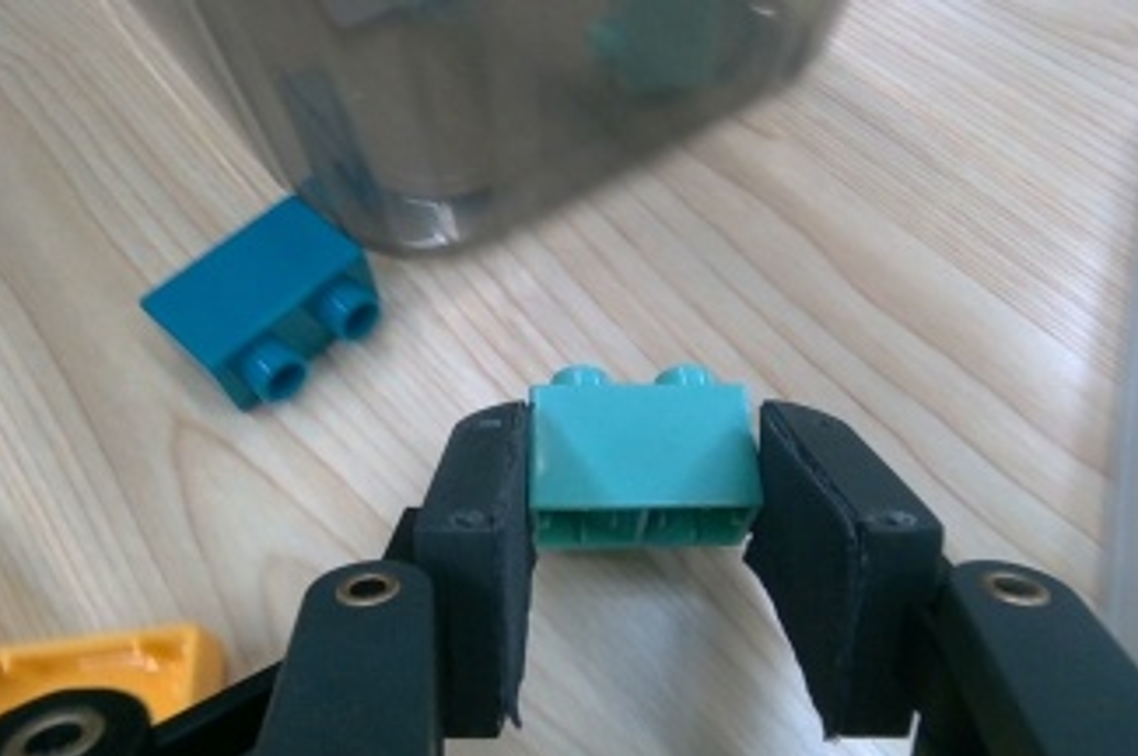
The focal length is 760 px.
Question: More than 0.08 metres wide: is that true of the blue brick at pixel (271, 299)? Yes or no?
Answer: no

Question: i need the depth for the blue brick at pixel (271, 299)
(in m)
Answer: Looks like 0.121 metres.

